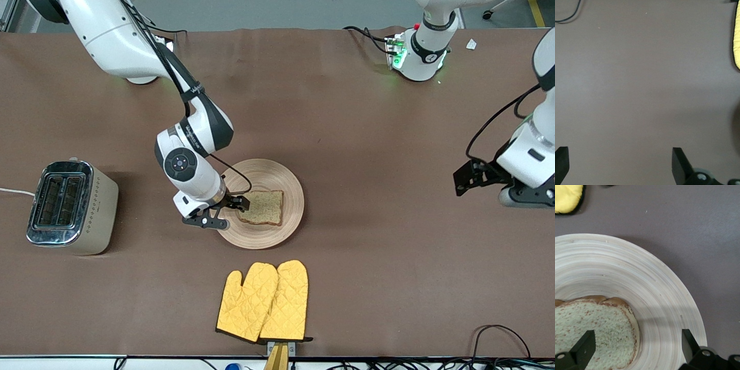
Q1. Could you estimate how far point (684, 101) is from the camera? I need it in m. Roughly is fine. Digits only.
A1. 0.57

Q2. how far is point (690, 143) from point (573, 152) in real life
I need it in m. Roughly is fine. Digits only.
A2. 0.38

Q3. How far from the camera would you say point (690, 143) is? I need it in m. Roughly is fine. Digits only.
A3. 0.58

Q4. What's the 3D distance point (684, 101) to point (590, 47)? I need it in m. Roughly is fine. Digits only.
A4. 0.34

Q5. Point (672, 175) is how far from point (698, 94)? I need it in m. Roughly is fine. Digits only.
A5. 0.27

